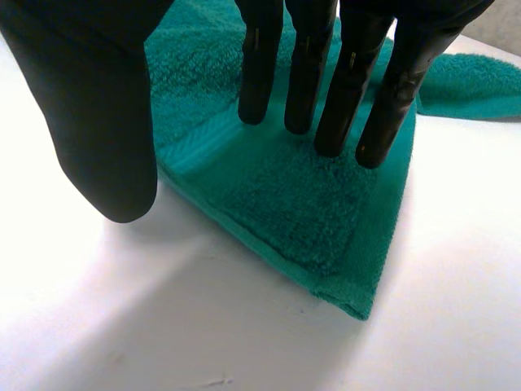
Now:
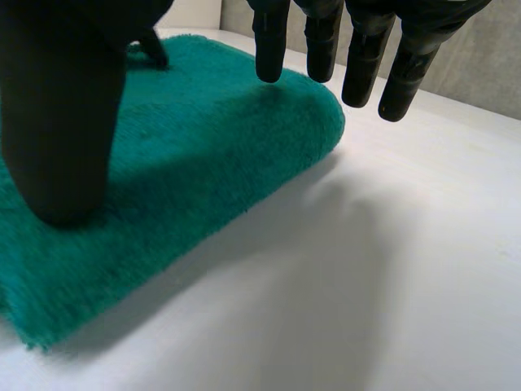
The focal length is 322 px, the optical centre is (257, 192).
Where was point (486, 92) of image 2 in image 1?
out of view
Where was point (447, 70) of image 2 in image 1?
out of view
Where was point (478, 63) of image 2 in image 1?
out of view
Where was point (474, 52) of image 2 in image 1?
out of view
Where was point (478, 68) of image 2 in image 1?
out of view
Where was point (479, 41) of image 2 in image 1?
out of view
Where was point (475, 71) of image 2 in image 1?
out of view
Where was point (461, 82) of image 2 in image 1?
out of view
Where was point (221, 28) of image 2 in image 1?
out of view
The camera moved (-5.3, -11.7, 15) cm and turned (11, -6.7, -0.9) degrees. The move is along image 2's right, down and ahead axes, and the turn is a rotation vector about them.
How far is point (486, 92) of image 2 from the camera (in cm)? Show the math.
In image 1: out of view, so can't triangulate
Depth by eye ≈ 51.3 cm
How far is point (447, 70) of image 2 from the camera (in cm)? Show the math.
In image 1: out of view, so can't triangulate
Depth by eye ≈ 54.1 cm
